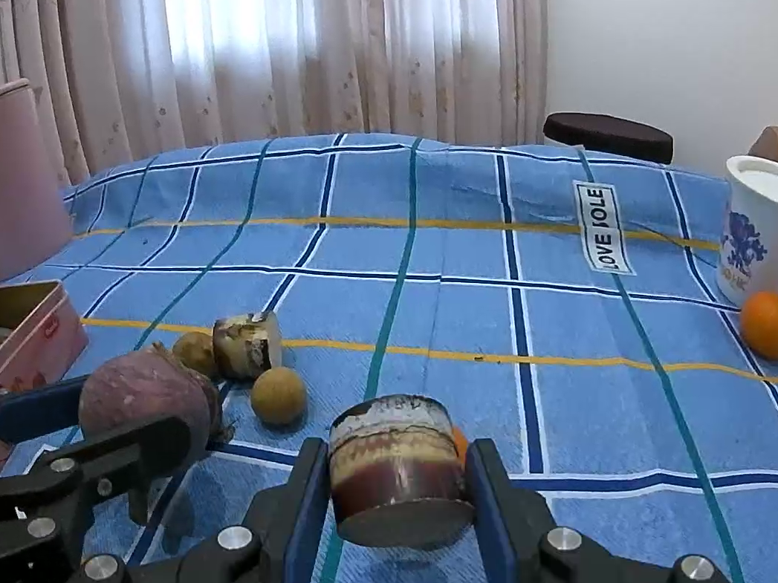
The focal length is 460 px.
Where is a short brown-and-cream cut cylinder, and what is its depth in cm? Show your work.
Pixel: (397, 461)
Opposite edges: (329, 478), (464, 468)
Size in the image = sqrt((464 - 329)**2 + (478 - 468)**2) = 135 px
Real size ~ 3.2 cm
Distance from the camera = focal length * real size / size in the image = 460 * 3.2 / 135 = 10.9 cm
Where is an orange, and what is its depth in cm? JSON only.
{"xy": [773, 324], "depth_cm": 21.2}
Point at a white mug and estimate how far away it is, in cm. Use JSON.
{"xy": [769, 238], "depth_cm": 22.2}
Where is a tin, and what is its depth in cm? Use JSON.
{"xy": [26, 327], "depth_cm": 20.8}
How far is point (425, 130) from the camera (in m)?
1.68
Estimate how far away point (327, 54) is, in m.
1.23
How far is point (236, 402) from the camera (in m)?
0.22
